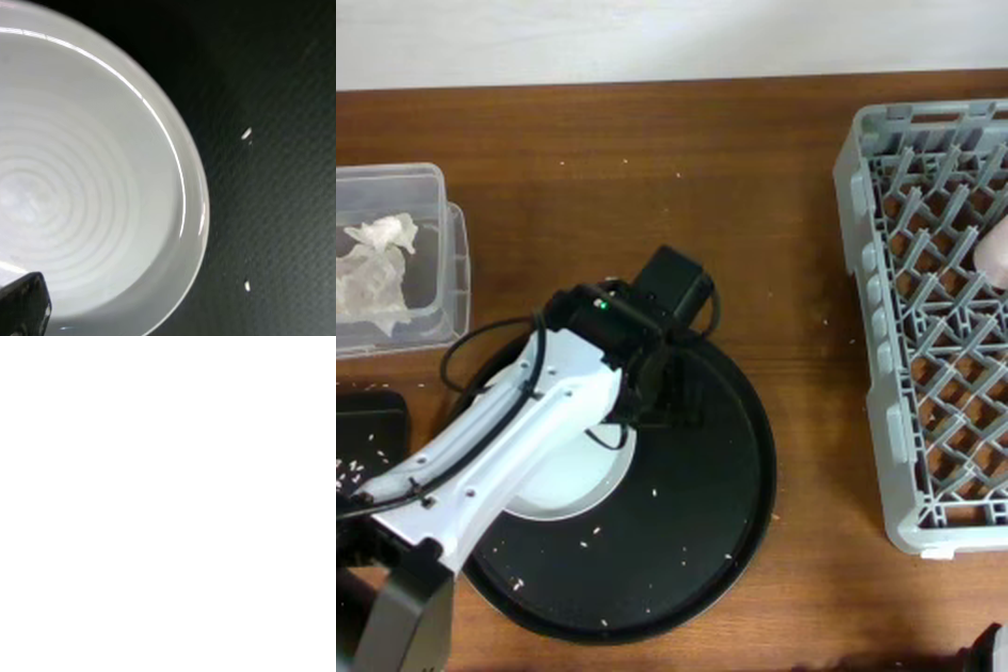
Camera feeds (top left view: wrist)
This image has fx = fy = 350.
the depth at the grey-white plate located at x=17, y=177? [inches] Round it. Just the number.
7
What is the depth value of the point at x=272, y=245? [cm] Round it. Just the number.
18
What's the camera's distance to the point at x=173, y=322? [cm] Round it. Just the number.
21
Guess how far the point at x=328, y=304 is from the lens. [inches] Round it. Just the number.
8
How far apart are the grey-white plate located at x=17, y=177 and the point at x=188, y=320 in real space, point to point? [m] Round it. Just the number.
0.12
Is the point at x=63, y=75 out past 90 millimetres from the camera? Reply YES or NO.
YES
